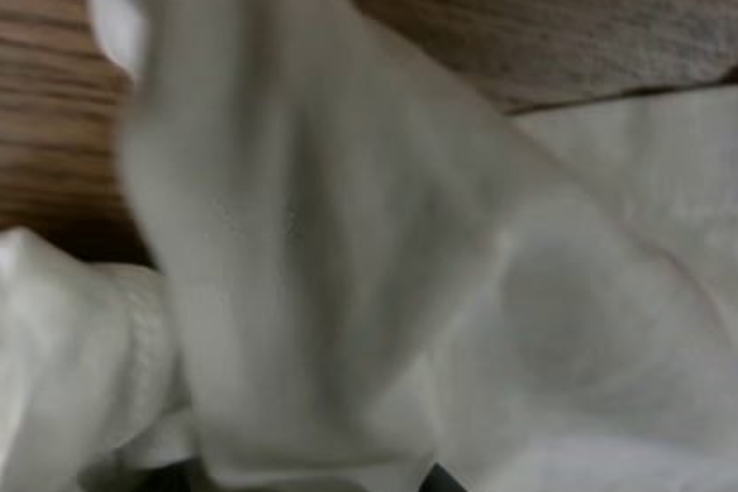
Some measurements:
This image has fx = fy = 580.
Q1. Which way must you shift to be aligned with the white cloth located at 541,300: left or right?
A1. right

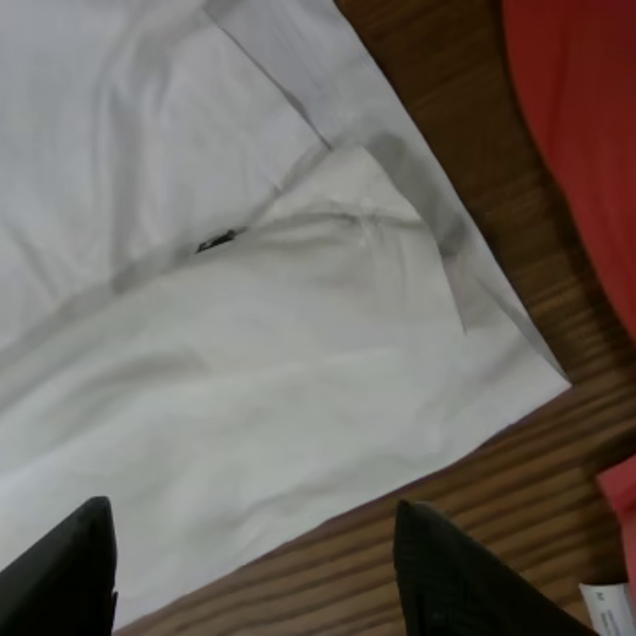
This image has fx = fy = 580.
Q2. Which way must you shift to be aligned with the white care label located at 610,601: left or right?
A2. right

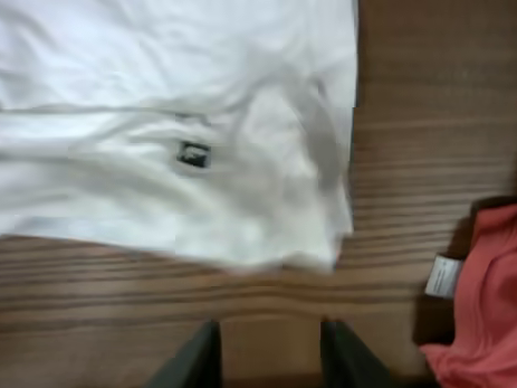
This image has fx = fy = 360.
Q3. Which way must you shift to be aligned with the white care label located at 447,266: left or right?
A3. right

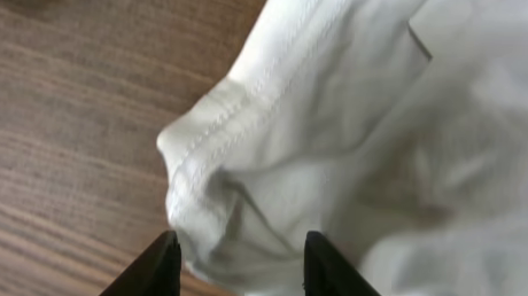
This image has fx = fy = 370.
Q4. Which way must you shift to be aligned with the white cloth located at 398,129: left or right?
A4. right

